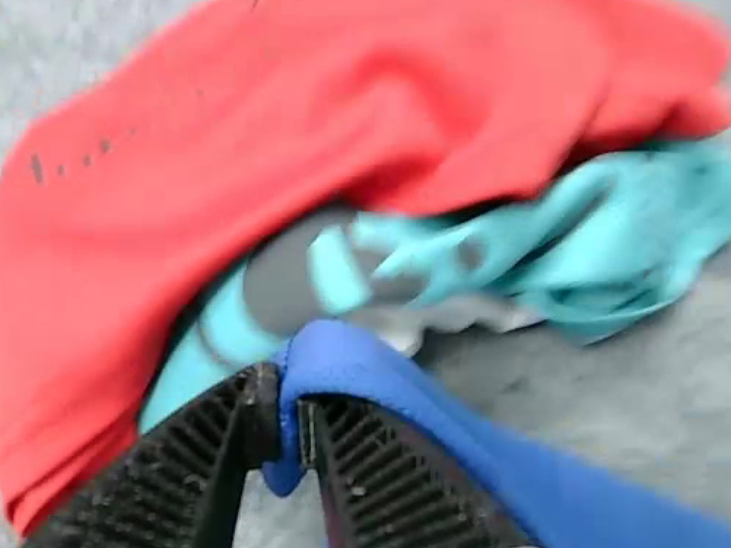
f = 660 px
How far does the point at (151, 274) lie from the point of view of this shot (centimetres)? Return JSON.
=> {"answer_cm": 16.1}
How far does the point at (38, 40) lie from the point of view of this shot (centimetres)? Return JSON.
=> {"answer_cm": 24.6}
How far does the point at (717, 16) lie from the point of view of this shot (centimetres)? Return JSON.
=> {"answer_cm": 28.8}
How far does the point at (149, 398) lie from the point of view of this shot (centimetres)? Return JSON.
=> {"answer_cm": 17.1}
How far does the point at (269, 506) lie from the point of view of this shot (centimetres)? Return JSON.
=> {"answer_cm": 20.4}
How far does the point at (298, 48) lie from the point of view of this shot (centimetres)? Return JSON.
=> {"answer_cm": 18.5}
